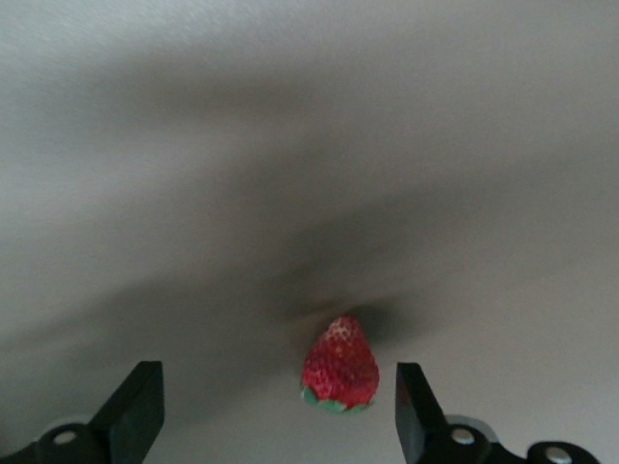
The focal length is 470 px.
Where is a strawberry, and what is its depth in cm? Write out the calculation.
Location: (338, 383)
Endpoints: (340, 318), (340, 412)
Size in pixels = 412 - 318 = 94 px
Real size ≈ 3.5 cm
Distance = focal length · real size / size in pixels = 470 · 3.5 / 94 = 17.5 cm
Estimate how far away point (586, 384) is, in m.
0.244
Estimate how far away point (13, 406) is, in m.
0.178
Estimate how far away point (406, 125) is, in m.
0.177
